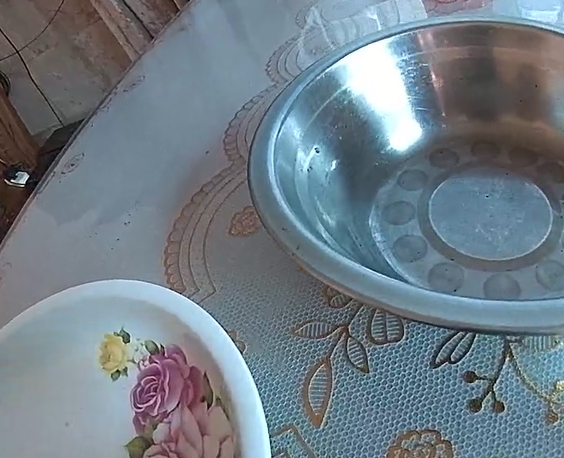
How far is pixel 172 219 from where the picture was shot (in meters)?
0.265

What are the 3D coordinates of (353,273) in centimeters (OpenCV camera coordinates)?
(1.9, 1.2, 12.4)

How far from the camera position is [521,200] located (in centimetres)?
18.6

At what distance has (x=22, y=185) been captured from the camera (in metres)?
1.503

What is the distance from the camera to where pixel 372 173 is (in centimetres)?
20.9

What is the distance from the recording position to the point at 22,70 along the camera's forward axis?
1397 mm

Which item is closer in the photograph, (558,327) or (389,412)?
(558,327)

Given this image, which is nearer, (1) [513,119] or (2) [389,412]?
(2) [389,412]

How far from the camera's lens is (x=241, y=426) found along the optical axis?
0.346ft

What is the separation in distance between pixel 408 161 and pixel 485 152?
3.9 cm

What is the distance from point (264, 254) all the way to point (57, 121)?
163.0 cm

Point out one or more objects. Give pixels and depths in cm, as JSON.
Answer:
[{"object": "steel bowl", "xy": [481, 181], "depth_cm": 20.0}]

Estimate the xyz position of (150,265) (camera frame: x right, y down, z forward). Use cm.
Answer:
(-7.1, 1.9, 24.4)

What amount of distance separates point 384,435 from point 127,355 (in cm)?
9.6

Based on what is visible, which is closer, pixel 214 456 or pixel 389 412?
pixel 214 456

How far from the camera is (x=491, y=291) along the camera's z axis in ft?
0.534

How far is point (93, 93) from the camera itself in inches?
57.10

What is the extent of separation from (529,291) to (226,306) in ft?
0.426
